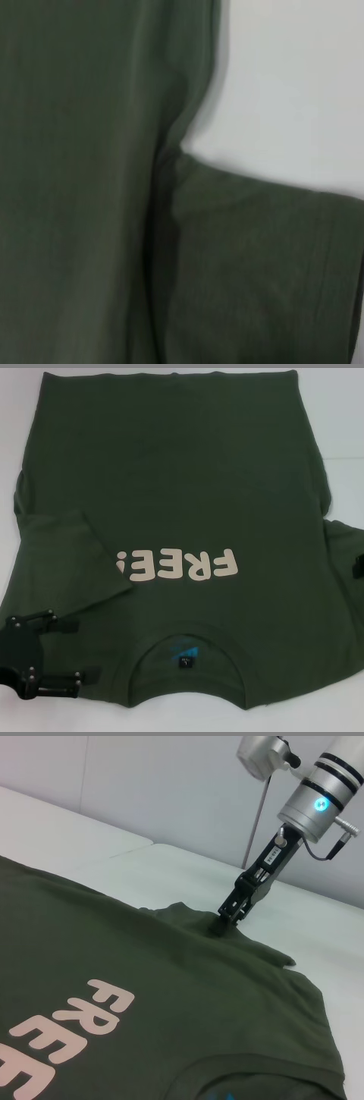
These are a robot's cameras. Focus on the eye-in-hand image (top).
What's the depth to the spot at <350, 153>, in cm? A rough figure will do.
Estimated at 21 centimetres.
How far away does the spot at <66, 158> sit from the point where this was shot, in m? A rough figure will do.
Roughly 0.25 metres.
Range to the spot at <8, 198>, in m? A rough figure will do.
Estimated at 0.25 metres.
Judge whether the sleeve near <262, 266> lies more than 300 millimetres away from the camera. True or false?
false
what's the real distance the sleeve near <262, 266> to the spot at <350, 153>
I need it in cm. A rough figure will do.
It comes to 6 centimetres.
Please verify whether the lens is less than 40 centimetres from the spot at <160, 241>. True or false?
true
